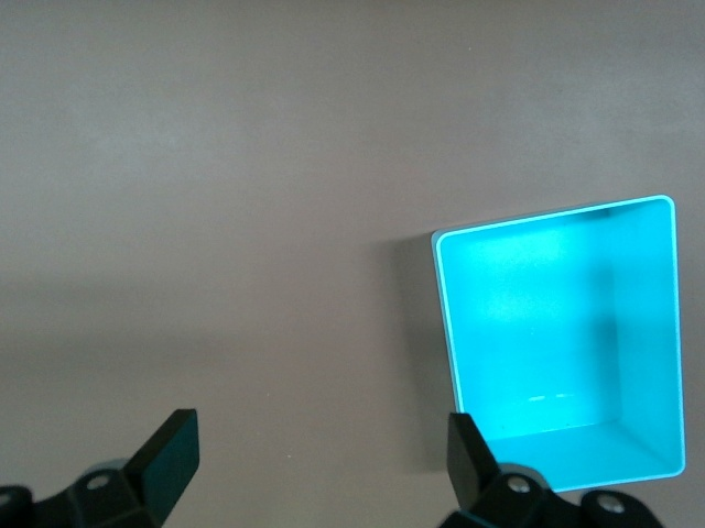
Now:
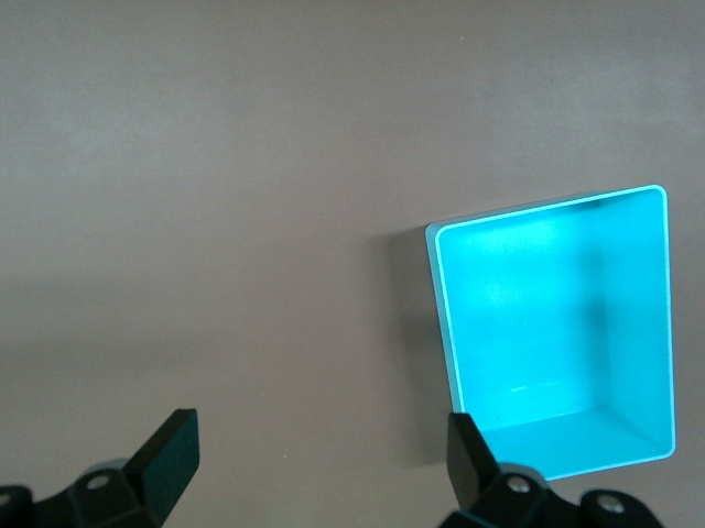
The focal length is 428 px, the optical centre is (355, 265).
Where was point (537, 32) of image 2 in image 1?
[545, 42]
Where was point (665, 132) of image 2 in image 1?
[679, 142]
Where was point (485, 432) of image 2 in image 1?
[489, 442]
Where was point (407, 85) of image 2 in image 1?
[414, 94]
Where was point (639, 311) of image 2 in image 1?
[648, 323]
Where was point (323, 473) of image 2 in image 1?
[326, 475]
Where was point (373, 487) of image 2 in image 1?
[376, 492]
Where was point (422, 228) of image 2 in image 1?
[428, 235]
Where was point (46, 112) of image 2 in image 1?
[74, 119]
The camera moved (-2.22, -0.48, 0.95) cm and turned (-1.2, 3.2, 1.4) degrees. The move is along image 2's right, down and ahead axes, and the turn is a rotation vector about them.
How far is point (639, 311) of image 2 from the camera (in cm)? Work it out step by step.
Match in image 1: (648, 323)
Lens distortion: small
With the camera's turn undone = (648, 323) rotated by (1.2, -3.2, -1.4) degrees = (615, 305)
Shift in x = 615 - 639 = -24 px
Pixels from centre = 615 - 355 = 260 px
Depth = (focal length * move right - pixels from centre * move ahead) / shift = (428 * (-2.22) - 260 * 0.95) / (-24) = (-950.16 - 247) / (-24) = -1197.16 / (-24) = 49.9 cm
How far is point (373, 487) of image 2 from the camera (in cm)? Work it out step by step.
Match in image 1: (376, 492)
Lens distortion: small
With the camera's turn undone = (376, 492) rotated by (1.2, -3.2, -1.4) degrees = (357, 480)
Shift in x = 357 - 373 = -16 px
Pixels from centre = 357 - 355 = 2 px
Depth = (focal length * move right - pixels from centre * move ahead) / shift = (428 * (-2.22) - 2 * 0.95) / (-16) = (-950.16 - 1.9) / (-16) = -952.06 / (-16) = 59.5 cm
